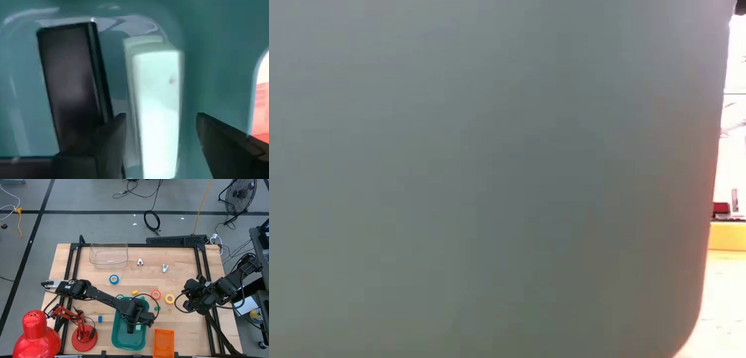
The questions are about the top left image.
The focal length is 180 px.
distance left right from fingers to the black stapler at pixel (71, 77)?
Answer:
5.5 cm left
Starting from the current fingertip position, how should the arm move in the gripper frame to reach the pale mint stapler at pixel (153, 97)?
Answer:
0.4 cm left, 1.0 cm up, 1.1 cm forward
From this vantage point, how far off is the black stapler at pixel (71, 77)?
Answer:
10.9 cm
